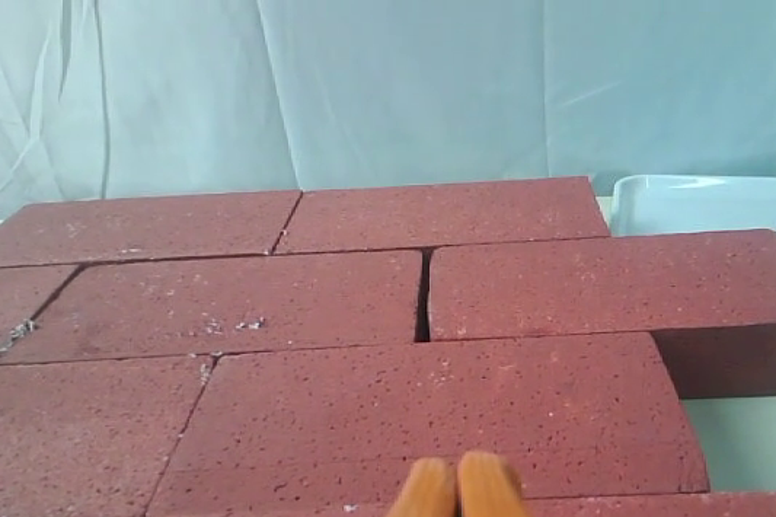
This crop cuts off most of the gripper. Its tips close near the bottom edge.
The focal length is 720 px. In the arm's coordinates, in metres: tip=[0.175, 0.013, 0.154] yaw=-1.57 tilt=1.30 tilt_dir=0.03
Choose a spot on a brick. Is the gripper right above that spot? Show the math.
Brick: at (743, 319)
Going straight down, the gripper lands: below the picture
Gap right in the picture ≈ 0.144 m
Gap up in the picture ≈ 0.243 m
Picture right, in the arm's axes = (cos(yaw), sin(yaw)) = (cos(-1.57), sin(-1.57)) = (0.001, -1.000)
Picture up, in the arm's axes = (-sin(yaw), cos(yaw)) = (1.000, 0.001)
Move = gap right × picture right + gap up × picture up = 0.144 × (0.001, -1.000) + 0.243 × (1.000, 0.001) = (0.243, -0.144) m
Goal = tip + move = (0.175, 0.013) + (0.243, -0.144) = (0.418, -0.131) m
Length of the move = √(0.243² + (-0.144)²) = 0.282 m
Lined up (within 0.02 m)? 0.282 ≥ 0.02, so no
